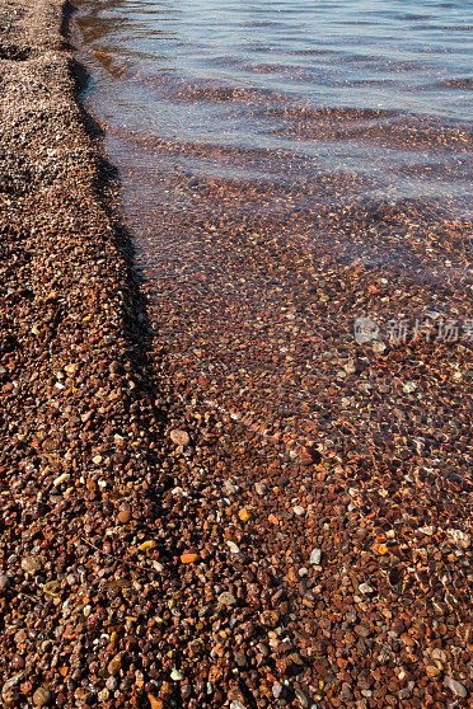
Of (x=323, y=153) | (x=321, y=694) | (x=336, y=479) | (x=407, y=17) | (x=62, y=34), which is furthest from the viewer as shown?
(x=407, y=17)

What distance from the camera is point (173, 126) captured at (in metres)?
7.54

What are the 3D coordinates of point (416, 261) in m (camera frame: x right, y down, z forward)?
(1.52, -0.80, 4.99)

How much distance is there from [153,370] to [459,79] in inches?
329

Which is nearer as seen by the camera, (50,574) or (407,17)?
(50,574)

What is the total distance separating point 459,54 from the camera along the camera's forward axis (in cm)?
1104

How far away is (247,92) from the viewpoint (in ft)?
28.8

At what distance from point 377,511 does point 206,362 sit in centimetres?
145

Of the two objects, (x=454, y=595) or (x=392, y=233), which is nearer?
(x=454, y=595)

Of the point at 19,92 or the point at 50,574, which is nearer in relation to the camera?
the point at 50,574

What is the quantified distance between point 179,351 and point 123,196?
257cm

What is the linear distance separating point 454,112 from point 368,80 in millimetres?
1957

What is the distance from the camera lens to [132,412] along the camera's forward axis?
3.30 meters

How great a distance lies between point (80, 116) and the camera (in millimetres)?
7315

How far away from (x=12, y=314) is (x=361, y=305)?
2.54 meters

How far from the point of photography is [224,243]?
17.0 feet

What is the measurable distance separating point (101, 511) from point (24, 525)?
35cm

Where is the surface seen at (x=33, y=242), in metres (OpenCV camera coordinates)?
(-1.63, -0.91, 4.61)

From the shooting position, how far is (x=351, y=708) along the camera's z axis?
7.54 ft

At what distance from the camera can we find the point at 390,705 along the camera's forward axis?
2.32m

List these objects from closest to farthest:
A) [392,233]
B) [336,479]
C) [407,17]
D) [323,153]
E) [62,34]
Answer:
[336,479], [392,233], [323,153], [62,34], [407,17]

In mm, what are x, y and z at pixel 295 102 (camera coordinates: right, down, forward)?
(858, -3681, 8398)

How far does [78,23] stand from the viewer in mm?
12770
